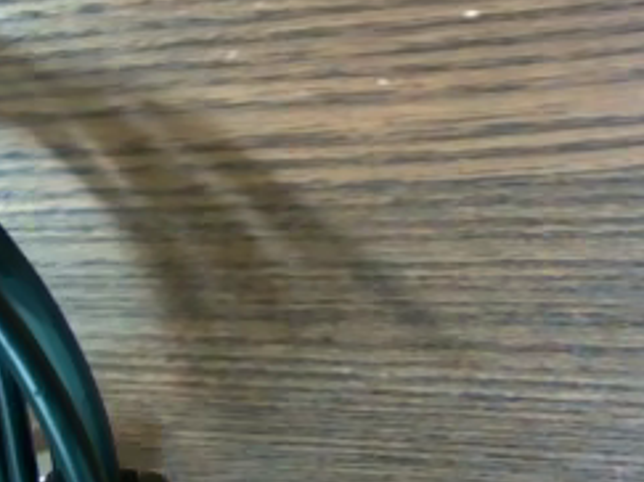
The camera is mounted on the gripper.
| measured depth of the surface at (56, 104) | 11.4 centimeters |
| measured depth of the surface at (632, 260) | 11.6 centimeters |
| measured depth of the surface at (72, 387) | 8.6 centimeters |
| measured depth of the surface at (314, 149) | 11.5 centimeters |
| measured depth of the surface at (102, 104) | 11.4 centimeters |
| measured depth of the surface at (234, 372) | 12.1 centimeters |
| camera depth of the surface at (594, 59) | 11.2 centimeters |
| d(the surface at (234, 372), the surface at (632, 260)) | 5.2 centimeters |
